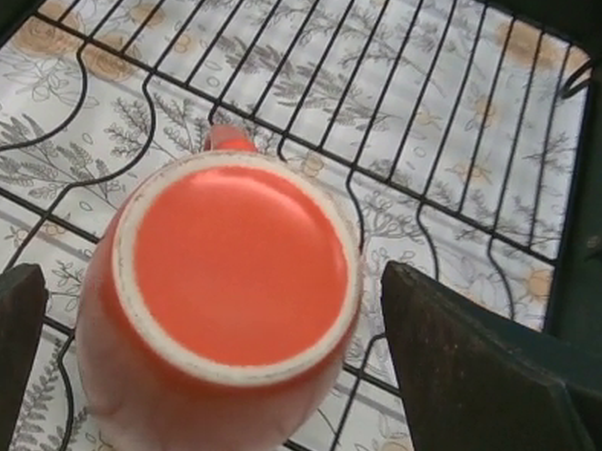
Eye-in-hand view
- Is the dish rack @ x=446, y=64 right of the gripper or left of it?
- For the dish rack @ x=446, y=64, it's right.
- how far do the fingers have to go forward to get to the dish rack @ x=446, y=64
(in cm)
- Roughly 20.4 centimetres ahead of the tips.
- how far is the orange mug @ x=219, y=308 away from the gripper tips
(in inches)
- The gap is 0.7 inches.
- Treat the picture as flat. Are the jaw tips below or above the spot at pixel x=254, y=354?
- The jaw tips appear above the spot at pixel x=254, y=354 in the picture.
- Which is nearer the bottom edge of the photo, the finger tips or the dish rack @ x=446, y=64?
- The finger tips are closer to the bottom edge than the dish rack @ x=446, y=64.
